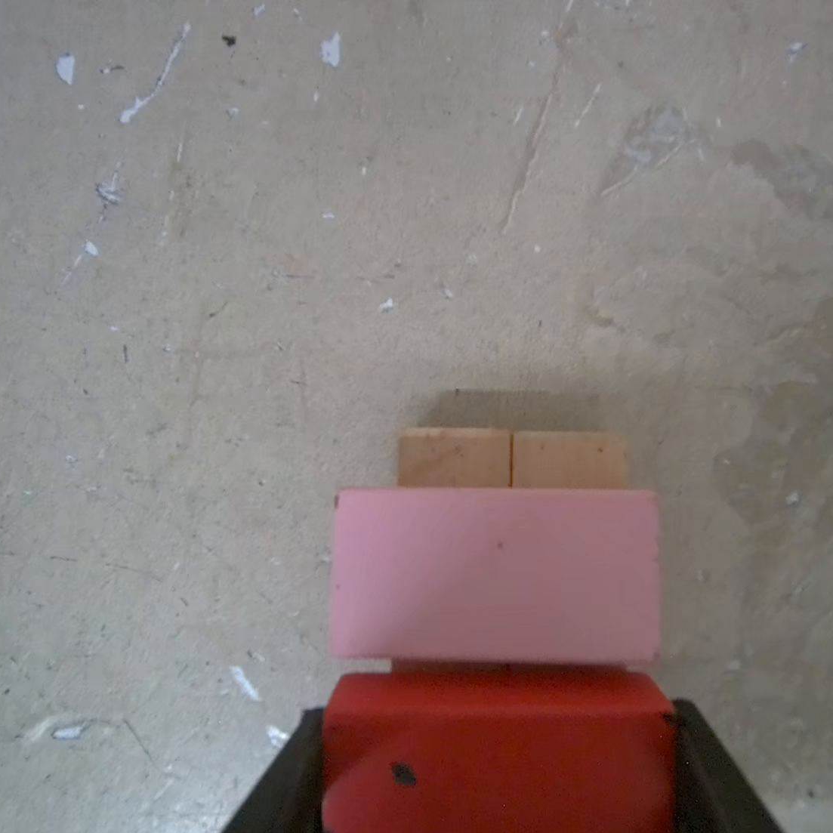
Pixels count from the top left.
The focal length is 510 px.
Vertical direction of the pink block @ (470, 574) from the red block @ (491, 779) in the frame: up
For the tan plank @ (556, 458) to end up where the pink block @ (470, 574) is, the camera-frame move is 1.8 centimetres left, 1.9 centimetres down and 1.7 centimetres back.
